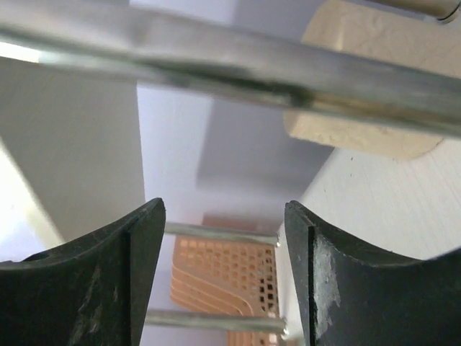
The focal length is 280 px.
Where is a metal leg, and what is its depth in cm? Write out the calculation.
Pixel: (288, 76)
Edge pixels: (225, 97), (237, 28)
Size in the image = sqrt((237 - 225)^2 + (97 - 28)^2) = 70 px
Real size ≈ 2.3 cm
Depth = focal length * real size / size in the image = 280 * 2.3 / 70 = 9.2 cm
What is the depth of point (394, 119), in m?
0.112
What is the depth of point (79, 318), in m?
0.066
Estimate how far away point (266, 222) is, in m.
0.716
